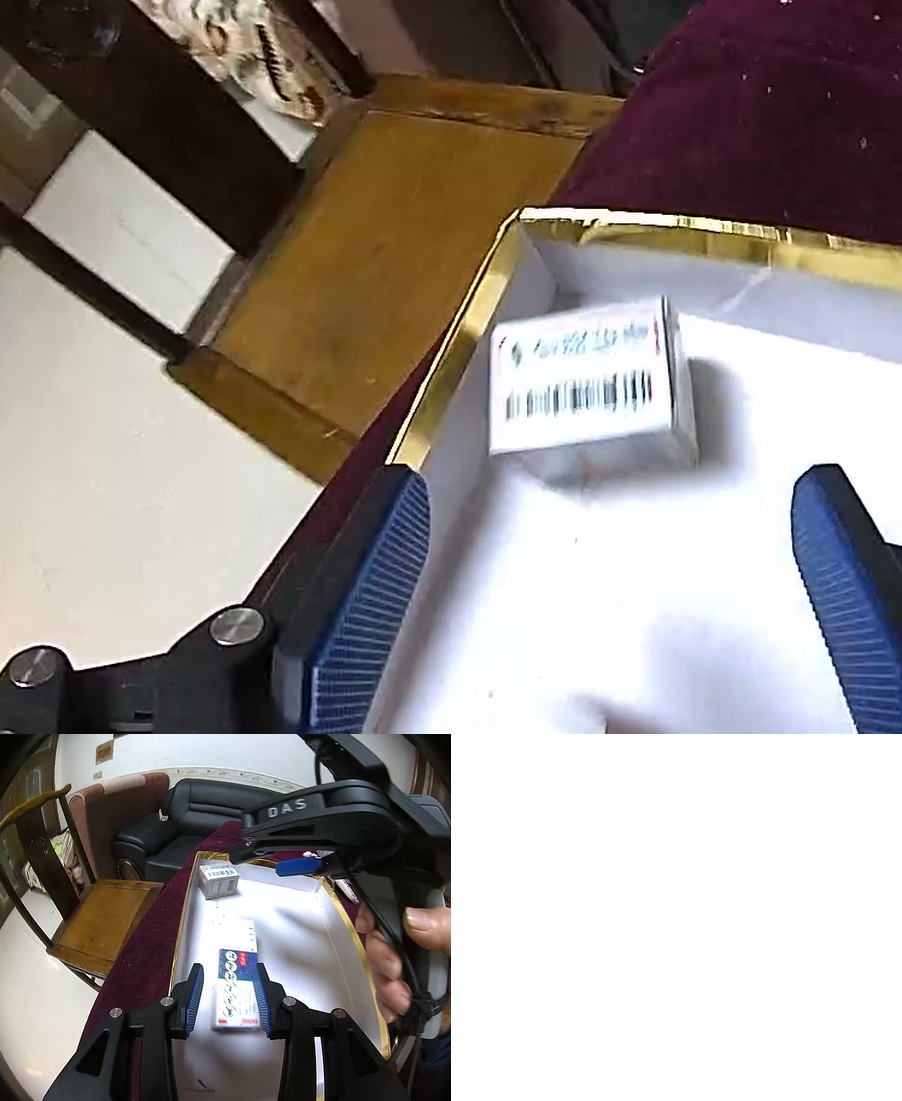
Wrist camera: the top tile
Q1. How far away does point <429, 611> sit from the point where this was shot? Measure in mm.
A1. 200mm

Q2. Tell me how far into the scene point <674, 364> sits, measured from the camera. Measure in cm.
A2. 16.9cm

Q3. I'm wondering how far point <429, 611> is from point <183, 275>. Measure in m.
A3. 1.667m

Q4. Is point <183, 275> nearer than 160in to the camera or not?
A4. yep

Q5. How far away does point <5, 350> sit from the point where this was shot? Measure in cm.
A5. 207.4cm

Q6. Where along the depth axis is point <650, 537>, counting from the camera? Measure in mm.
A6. 184mm

